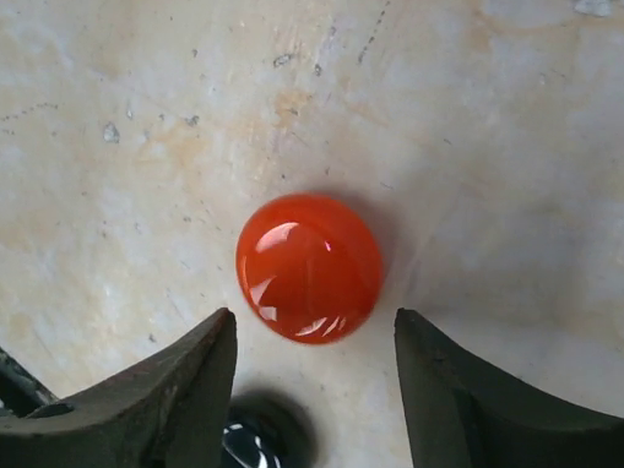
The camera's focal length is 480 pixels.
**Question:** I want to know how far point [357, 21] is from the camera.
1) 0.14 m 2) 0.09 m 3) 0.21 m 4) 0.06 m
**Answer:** 1) 0.14 m

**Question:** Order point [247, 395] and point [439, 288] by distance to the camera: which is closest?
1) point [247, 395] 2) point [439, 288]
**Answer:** 2) point [439, 288]

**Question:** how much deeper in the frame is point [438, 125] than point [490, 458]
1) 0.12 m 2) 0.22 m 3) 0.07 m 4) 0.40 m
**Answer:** 3) 0.07 m

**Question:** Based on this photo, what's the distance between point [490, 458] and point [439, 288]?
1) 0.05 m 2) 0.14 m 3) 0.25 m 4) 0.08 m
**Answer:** 4) 0.08 m

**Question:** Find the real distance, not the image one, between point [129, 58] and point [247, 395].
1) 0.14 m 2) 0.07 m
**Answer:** 1) 0.14 m

